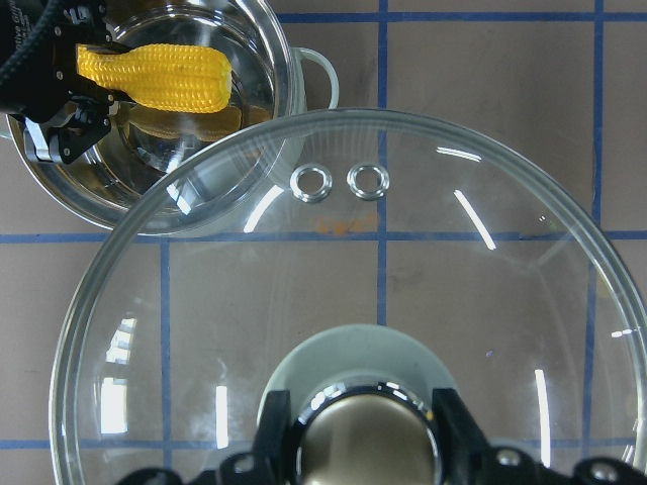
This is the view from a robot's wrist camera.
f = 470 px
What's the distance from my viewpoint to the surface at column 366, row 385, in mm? Estimated at 136 mm.
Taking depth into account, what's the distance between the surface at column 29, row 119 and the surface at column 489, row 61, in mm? Approximately 439 mm.
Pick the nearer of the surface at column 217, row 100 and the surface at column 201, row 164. the surface at column 201, row 164
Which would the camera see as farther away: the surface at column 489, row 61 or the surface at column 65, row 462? The farther one is the surface at column 489, row 61.
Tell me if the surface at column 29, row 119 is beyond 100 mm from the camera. Yes.
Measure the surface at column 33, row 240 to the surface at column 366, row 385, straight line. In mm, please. Around 515 mm, point to point.
